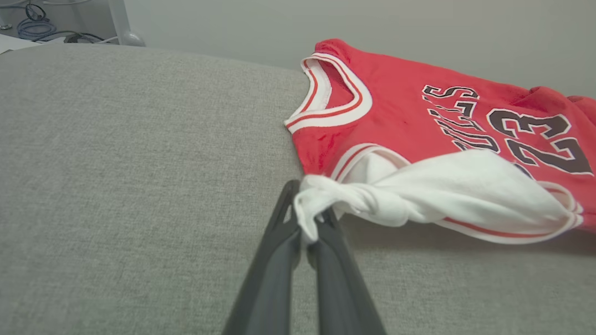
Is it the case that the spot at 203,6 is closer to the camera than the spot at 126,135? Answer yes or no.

no

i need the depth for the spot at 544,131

0.281 m or so.

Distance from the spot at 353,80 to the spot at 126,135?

Somewhere around 0.218 m.

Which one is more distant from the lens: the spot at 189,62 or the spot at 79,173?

Probably the spot at 189,62.

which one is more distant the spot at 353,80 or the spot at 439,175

The spot at 353,80 is farther.

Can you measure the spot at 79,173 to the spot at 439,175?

Close to 0.206 m.

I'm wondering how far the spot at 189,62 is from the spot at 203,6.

0.258 m

